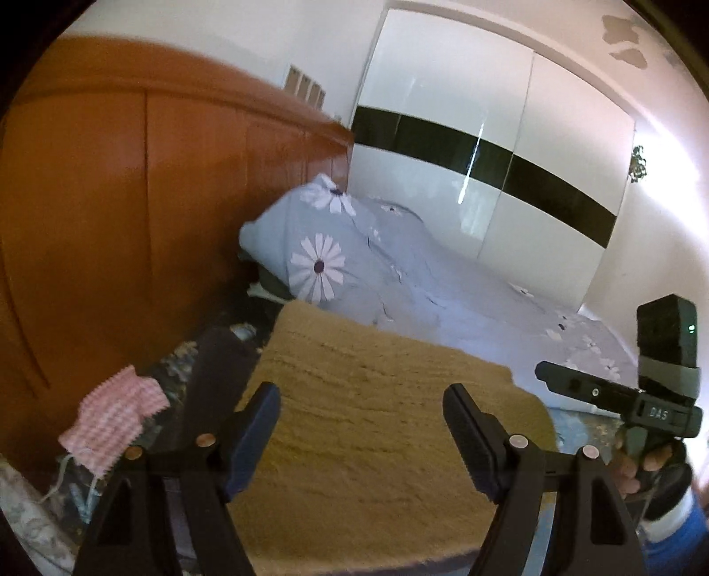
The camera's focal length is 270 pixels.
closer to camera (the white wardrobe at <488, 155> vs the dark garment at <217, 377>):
The dark garment.
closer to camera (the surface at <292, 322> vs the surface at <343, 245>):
The surface at <292, 322>.
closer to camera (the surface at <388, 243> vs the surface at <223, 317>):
The surface at <223, 317>.
